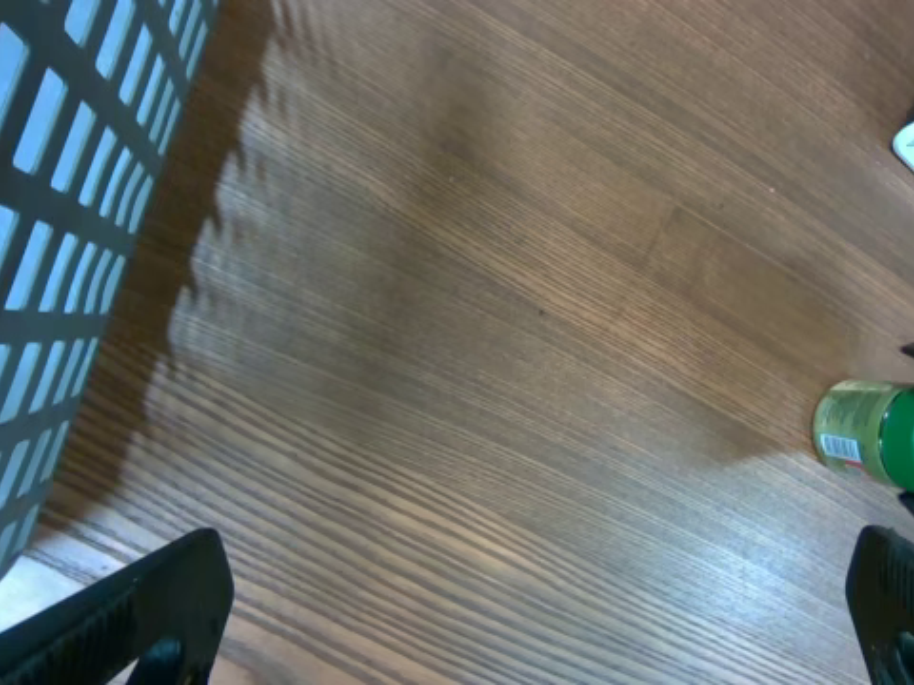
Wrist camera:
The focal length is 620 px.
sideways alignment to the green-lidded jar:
Right by 20.7 cm.
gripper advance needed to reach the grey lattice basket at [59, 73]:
10.1 cm.
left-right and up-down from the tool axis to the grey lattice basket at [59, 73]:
Left by 12.4 cm, up by 6.6 cm.
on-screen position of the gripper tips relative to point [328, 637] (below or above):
Above.
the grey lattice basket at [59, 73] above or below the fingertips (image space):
Above.
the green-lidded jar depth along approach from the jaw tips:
22.0 cm.
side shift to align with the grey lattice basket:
Left by 12.4 cm.
